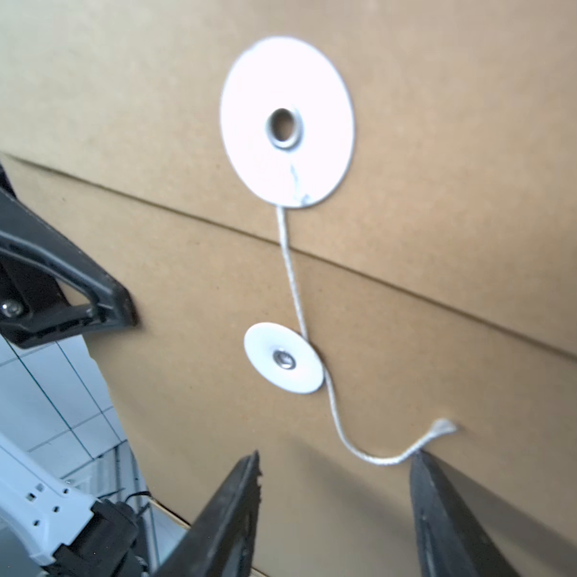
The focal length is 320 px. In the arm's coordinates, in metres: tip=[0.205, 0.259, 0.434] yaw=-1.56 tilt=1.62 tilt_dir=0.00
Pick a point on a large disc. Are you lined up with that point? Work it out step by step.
Large disc: pixel (286, 122)
Going straight down, the gripper lands at: (335, 472)
Offset right in the image ≈ 0.003 m
Offset up in the image ≈ 0.002 m
Image right, in the arm's axes = (cos(yaw), sin(yaw)) = (cos(-1.56), sin(-1.56)) = (0.011, -1.000)
Image up, in the arm's axes = (-sin(yaw), cos(yaw)) = (1.000, 0.011)
Move = offset right · image right + offset up · image up = 0.003 · (0.011, -1.000) + 0.002 · (1.000, 0.011) = (0.002, -0.003) m
New position = tip + move = (0.205, 0.259) + (0.002, -0.003) = (0.207, 0.256) m
Distance to move = √(0.002² + (-0.003)²) = 0.004 m
Lined up (within 0.02 m)? 0.004 < 0.02, so yes
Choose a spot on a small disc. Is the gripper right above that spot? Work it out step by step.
Small disc: pixel (284, 365)
Going straight down, the gripper lands at: (335, 472)
Offset right in the image ≈ -0.013 m
Offset up in the image ≈ 0.016 m
Image right, in the arm's axes = (cos(yaw), sin(yaw)) = (cos(-1.56), sin(-1.56)) = (0.011, -1.000)
Image up, in the arm's axes = (-sin(yaw), cos(yaw)) = (1.000, 0.011)
Move = offset right · image right + offset up · image up = -0.013 · (0.011, -1.000) + 0.016 · (1.000, 0.011) = (0.016, 0.013) m
New position = tip + move = (0.205, 0.259) + (0.016, 0.013) = (0.221, 0.272) m
Distance to move = √(0.016² + 0.013²) = 0.021 m
Lined up (within 0.02 m)? 0.021 ≥ 0.02, so no
